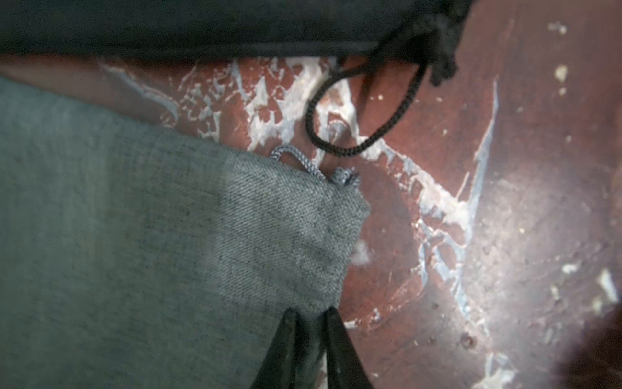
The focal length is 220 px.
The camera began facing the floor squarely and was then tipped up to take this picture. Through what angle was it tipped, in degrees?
8

